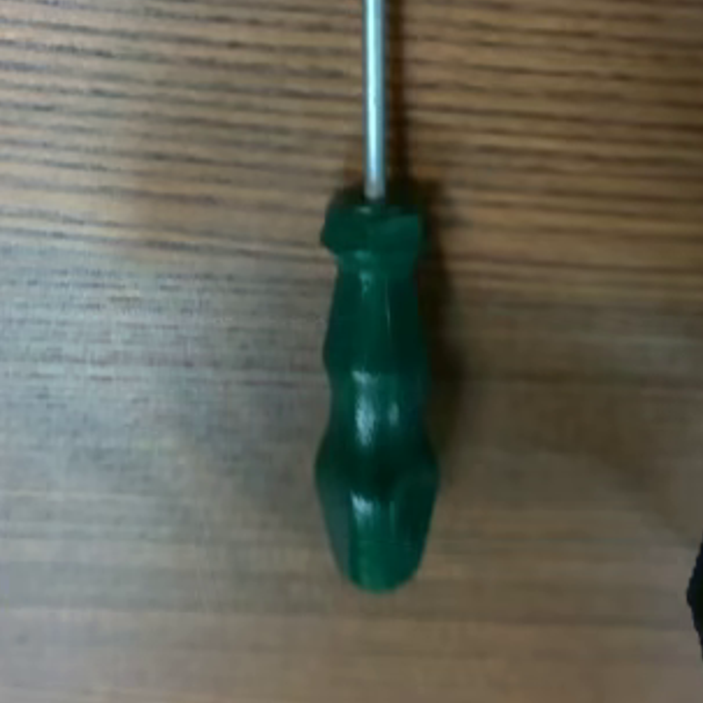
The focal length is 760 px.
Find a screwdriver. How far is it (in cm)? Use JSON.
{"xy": [377, 474], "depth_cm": 12.0}
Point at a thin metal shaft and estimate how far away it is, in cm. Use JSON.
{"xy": [377, 87], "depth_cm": 10.4}
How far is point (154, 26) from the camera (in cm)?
10.5
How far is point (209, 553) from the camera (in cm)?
15.5
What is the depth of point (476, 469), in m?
0.14
